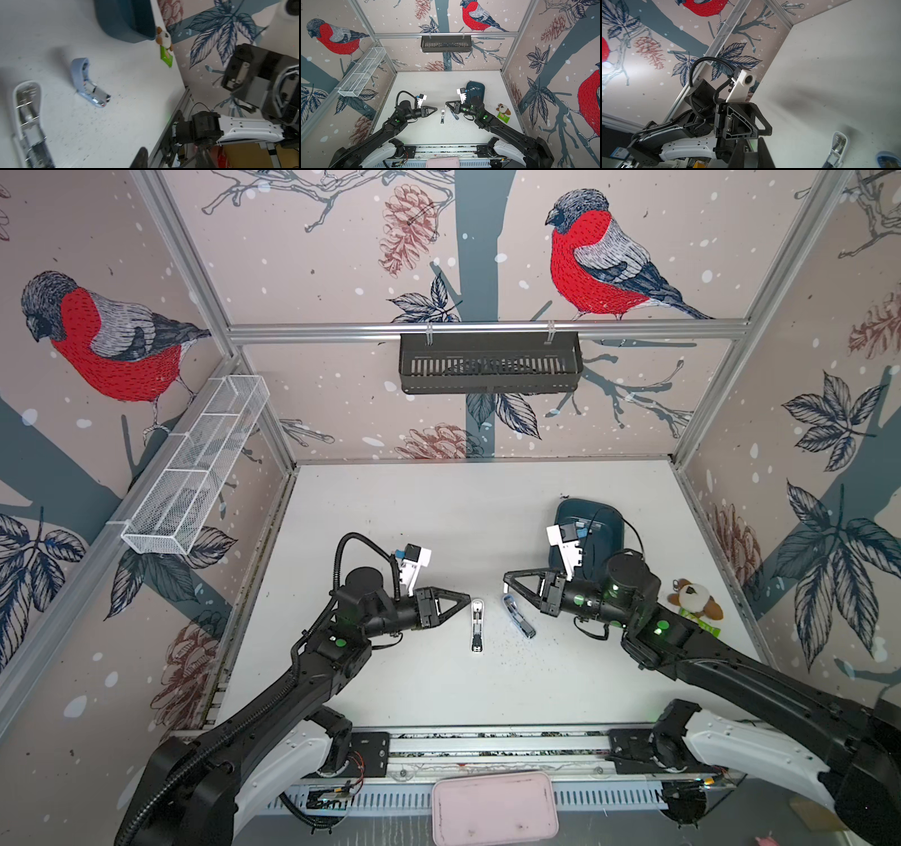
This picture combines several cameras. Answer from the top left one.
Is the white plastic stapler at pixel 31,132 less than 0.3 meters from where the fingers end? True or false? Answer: true
